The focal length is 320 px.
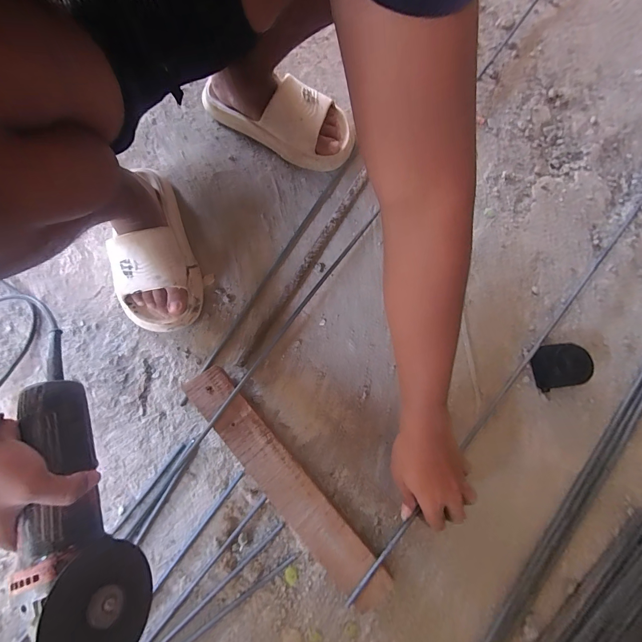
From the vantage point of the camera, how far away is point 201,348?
484mm

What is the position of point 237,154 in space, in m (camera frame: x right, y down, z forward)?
(-0.144, -0.286, 0.543)

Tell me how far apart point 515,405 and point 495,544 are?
0.194 meters

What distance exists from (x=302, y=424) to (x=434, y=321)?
0.865ft

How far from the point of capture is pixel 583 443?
1.505ft

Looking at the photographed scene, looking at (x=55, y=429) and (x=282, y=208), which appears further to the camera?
(x=282, y=208)

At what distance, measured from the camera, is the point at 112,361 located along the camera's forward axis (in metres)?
0.477

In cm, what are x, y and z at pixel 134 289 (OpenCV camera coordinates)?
(-26.9, -4.5, 45.3)

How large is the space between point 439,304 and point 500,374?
26.3 centimetres

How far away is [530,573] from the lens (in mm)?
434

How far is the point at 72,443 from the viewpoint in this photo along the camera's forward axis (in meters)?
0.328

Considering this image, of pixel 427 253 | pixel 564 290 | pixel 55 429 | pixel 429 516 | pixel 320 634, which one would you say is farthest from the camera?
pixel 564 290

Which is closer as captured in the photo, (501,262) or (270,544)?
(270,544)

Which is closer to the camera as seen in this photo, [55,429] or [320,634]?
[55,429]

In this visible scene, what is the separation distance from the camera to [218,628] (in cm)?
41.2

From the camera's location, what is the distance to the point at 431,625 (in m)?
0.423

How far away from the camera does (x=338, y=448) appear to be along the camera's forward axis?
17.99 inches

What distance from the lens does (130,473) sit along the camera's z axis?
0.448m

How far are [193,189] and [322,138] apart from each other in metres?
0.231

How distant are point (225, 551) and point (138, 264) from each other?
417 mm

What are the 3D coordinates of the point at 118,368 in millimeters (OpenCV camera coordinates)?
(-306, 72, 476)

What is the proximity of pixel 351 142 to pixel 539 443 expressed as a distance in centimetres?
54.6

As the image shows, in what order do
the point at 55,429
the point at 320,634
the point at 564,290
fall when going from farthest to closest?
the point at 564,290 > the point at 320,634 > the point at 55,429
